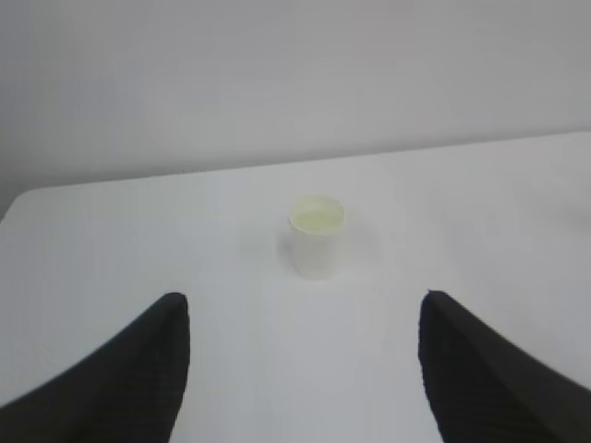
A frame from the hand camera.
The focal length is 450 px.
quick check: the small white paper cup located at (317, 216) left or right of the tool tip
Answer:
right
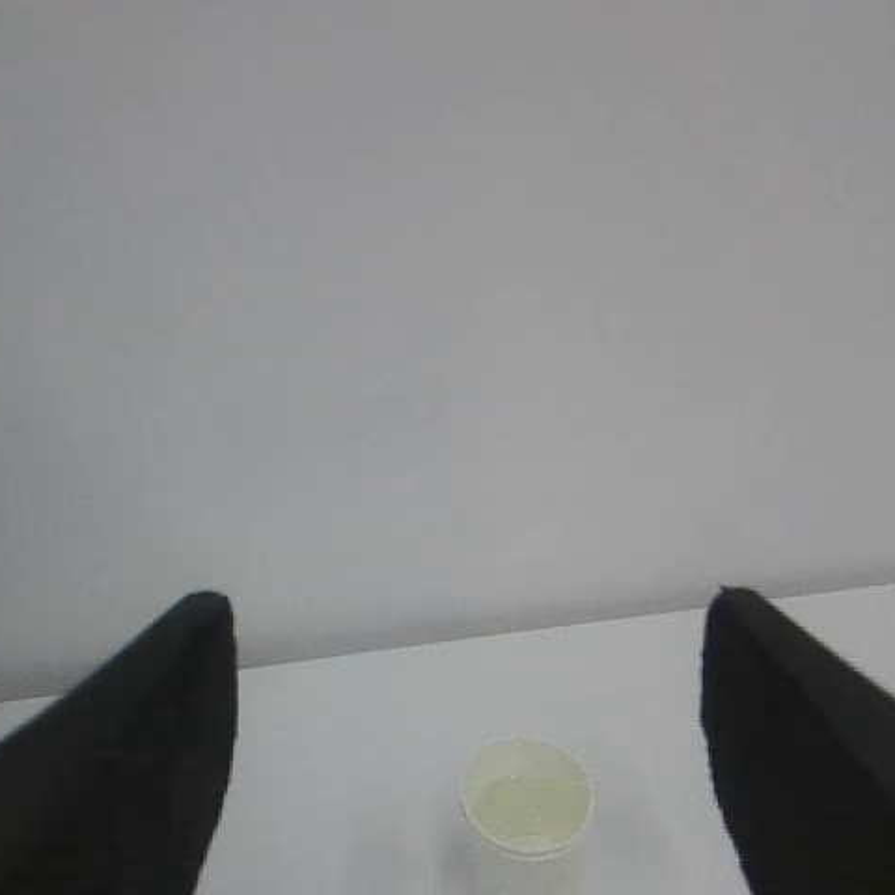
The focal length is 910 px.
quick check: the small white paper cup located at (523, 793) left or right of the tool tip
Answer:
right
